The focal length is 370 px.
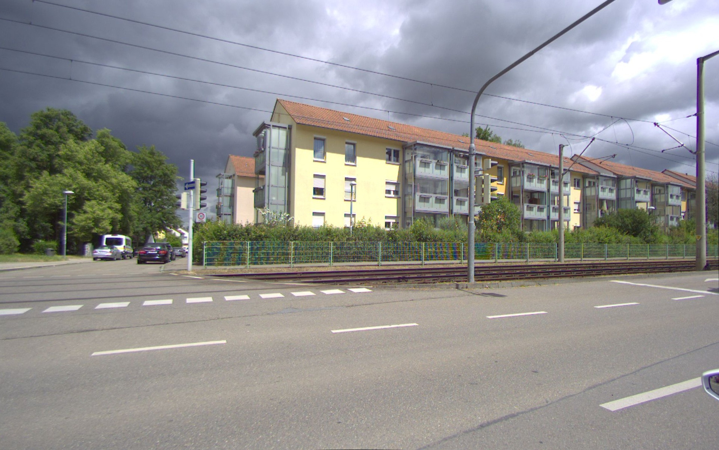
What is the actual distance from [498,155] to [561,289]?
90.5ft

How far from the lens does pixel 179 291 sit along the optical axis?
8.48 metres

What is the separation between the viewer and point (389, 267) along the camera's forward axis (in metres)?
16.2

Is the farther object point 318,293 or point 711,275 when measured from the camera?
point 711,275

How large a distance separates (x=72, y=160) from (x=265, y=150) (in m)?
33.1

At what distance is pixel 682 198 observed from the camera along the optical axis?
171 ft

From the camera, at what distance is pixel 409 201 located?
29.3 metres

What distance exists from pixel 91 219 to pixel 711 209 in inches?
2741

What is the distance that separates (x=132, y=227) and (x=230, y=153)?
19193mm

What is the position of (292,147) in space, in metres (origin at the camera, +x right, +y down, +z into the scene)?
(-4.97, -5.44, 26.16)

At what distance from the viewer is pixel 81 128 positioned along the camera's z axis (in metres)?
50.2

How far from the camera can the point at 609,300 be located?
8.54 metres

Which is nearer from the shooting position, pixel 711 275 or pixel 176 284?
pixel 176 284

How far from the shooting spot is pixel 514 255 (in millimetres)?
24775

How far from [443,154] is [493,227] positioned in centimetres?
911

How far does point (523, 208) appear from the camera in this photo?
35.0m

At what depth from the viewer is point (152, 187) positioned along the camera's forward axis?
2599 inches

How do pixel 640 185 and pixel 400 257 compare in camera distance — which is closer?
pixel 400 257

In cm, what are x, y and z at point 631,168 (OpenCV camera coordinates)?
(3617, -757, 4954)

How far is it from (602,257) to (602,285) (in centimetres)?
1717

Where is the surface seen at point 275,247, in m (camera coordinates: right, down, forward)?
(-4.23, 0.91, 17.92)

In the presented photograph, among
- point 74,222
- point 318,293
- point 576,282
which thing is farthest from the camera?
point 74,222

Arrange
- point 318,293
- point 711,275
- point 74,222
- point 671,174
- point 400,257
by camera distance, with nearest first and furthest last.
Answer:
point 318,293, point 711,275, point 400,257, point 74,222, point 671,174
